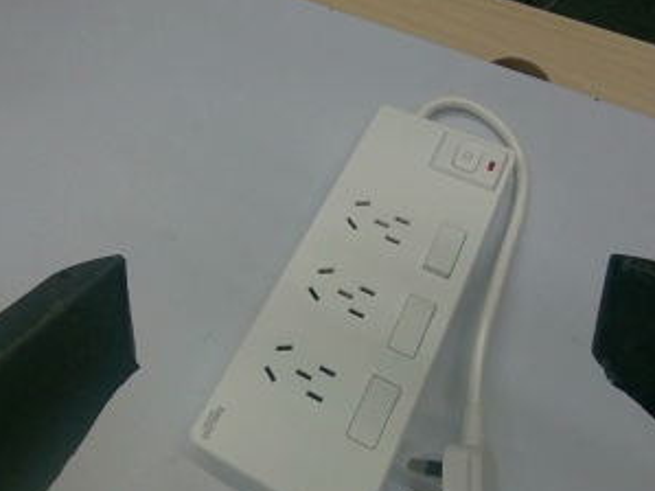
Question: Guess how far the red light at column 491, row 167 is from the lens. Tell me briefly.
Answer: Roughly 264 millimeters from the viewpoint.

Question: How far is the point at column 42, row 185 away from the red light at column 491, row 167? Tell me briefly.
Answer: roughly 276 millimeters

Question: Checking: how far is the plug at column 450, row 474 from my camera right now? Tell me briefly.
Answer: Estimated at 195 millimeters.

Question: Estimate depth: the point at column 167, row 233. Tell me briefly.
Answer: 282 millimeters, roughly.

